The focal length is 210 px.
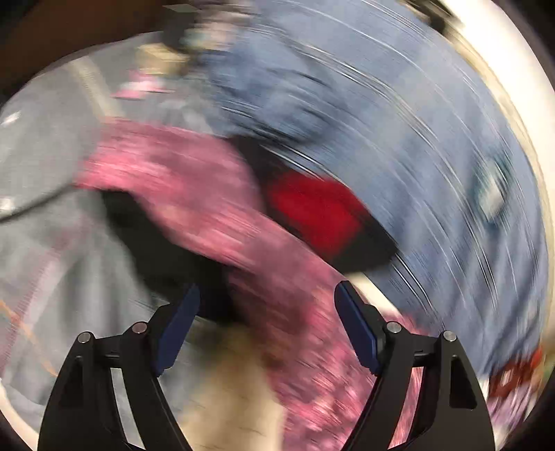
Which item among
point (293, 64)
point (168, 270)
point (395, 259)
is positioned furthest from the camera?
point (395, 259)

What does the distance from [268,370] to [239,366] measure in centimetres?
3.4

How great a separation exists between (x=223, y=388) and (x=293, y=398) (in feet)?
0.271

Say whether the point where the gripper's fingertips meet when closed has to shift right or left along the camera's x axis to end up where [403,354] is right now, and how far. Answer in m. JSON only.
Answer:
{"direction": "right", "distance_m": 0.049}

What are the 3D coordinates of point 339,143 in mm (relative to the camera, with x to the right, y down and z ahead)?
(91, -110, 254)

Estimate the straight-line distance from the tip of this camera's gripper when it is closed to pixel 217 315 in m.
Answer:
0.112

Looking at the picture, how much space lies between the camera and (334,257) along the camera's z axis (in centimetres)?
26.1

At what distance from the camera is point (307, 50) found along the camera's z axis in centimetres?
21.4

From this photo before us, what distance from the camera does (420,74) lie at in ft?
0.612

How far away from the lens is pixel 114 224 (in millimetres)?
154

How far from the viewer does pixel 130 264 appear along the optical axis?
6.24 inches

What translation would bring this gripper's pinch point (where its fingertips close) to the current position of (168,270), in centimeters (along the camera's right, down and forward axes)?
(-9.1, 0.3, 4.3)

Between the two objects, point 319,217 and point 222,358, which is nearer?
point 222,358

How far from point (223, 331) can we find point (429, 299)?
35.6 cm

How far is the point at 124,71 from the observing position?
0.166 meters

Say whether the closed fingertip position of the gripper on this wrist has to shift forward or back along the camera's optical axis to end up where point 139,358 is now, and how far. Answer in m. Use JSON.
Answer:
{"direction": "back", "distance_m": 0.077}

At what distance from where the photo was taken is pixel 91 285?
13.0cm

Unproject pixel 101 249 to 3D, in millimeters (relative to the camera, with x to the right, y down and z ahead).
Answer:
(-149, 19, 144)

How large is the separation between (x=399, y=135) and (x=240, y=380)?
35.7 centimetres

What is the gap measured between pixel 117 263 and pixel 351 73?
34.6cm

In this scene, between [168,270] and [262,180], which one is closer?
[168,270]

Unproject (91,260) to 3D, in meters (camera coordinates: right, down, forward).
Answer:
(-0.155, 0.028, 0.136)

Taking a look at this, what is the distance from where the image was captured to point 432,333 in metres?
0.319

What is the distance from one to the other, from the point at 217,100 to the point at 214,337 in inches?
11.87

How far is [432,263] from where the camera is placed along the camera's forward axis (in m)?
0.276

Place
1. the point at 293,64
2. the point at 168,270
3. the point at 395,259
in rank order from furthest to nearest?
the point at 395,259, the point at 293,64, the point at 168,270

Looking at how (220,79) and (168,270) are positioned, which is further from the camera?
(220,79)
